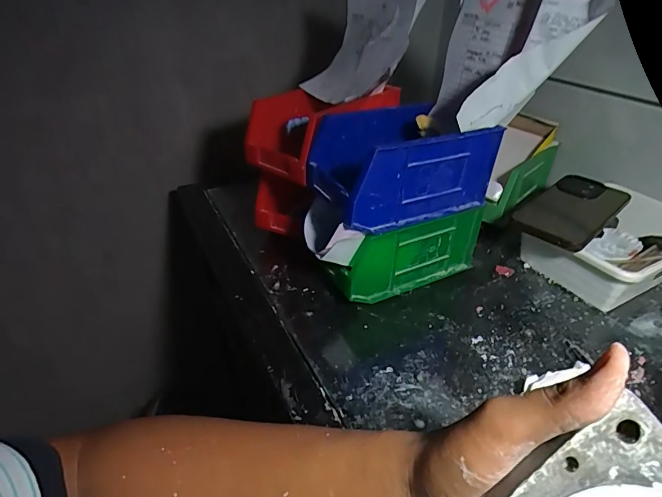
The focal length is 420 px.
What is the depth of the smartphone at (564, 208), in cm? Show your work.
Edges: (513, 219), (630, 196)
Real span parallel to the image plane: about 14.0 cm
Span in pixels = sqrt((630 - 513)^2 + (219 - 196)^2) = 119 px
Depth = focal length * real span / span in pixels = 420 * 14.0 / 119 = 49.4 cm
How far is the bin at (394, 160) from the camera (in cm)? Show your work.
Edges: (307, 176), (498, 152)
Real span parallel to the image plane: about 19.6 cm
Span in pixels = sqrt((498 - 307)^2 + (176 - 152)^2) = 193 px
Depth = focal length * real span / span in pixels = 420 * 19.6 / 193 = 42.7 cm
